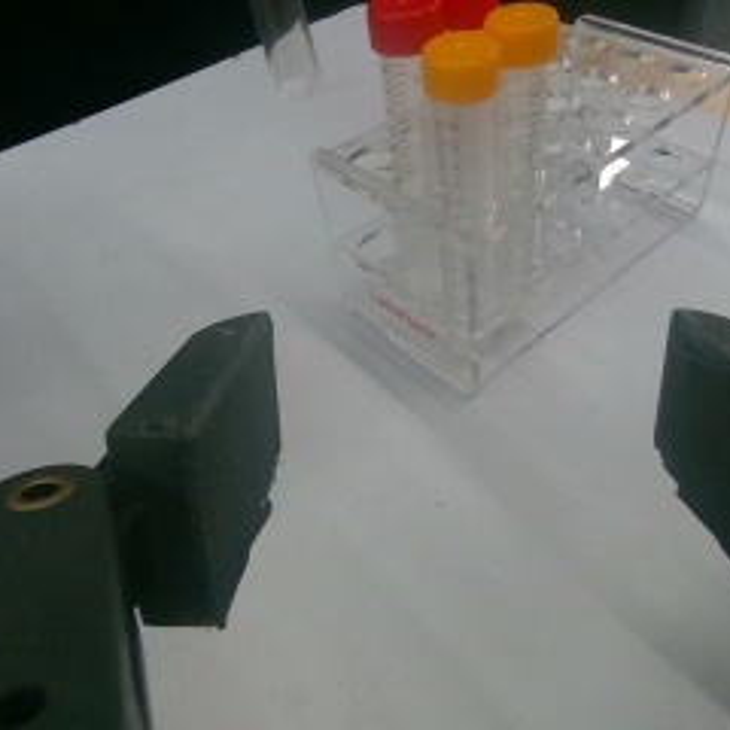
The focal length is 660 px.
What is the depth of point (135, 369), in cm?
27.2
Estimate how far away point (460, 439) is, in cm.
23.7
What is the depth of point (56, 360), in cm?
27.8
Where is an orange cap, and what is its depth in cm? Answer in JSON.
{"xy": [460, 53], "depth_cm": 17.0}
